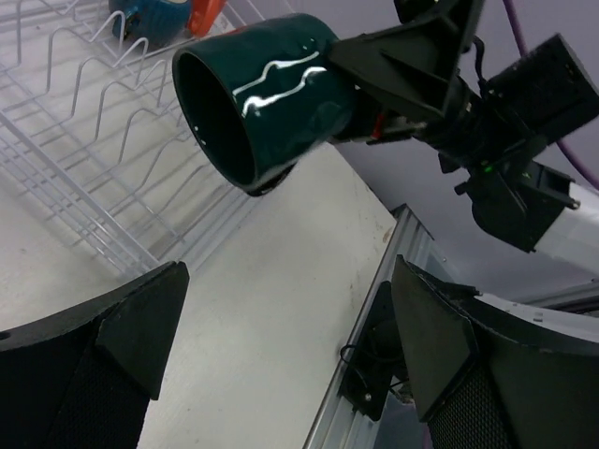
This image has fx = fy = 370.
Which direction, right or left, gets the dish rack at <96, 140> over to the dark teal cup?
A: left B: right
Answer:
B: right
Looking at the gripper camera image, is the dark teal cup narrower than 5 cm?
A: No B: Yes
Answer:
A: No
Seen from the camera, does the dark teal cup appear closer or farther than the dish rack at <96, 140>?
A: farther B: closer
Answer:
B: closer
